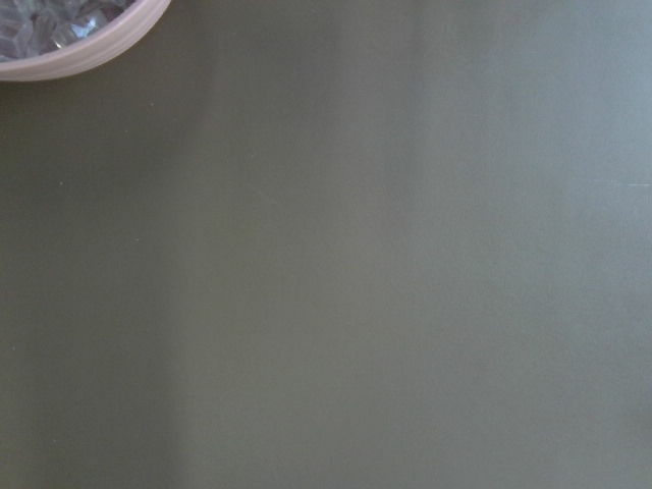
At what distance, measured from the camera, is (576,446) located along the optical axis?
35.7 centimetres

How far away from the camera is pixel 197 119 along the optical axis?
1.014ft

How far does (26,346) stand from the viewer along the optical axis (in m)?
0.297

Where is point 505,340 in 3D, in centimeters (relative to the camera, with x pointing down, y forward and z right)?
(7.2, 34.6, 13.1)

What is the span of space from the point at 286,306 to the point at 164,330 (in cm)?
8.1

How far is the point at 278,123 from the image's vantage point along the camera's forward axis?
31.7 centimetres

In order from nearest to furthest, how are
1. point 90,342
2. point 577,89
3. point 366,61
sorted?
point 90,342, point 366,61, point 577,89

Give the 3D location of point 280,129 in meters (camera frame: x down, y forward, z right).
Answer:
(-0.076, 0.317, -0.031)

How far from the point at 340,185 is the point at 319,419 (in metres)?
0.162

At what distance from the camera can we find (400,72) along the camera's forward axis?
0.328 metres

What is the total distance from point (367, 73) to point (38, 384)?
0.974 ft

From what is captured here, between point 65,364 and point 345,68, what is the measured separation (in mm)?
268

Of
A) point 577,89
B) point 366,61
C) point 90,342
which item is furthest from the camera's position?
point 577,89

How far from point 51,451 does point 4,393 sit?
4.7cm

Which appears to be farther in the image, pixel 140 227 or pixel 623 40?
pixel 623 40

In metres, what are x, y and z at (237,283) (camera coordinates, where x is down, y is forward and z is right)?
(0.027, 0.316, -0.060)

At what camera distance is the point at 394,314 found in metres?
0.333

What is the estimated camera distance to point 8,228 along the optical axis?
294 mm

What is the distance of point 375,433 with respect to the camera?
33.3 centimetres

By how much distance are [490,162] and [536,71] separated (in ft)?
0.248

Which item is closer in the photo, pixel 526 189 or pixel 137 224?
pixel 137 224

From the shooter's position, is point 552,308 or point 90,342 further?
point 552,308

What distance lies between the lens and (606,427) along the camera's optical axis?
0.360 m
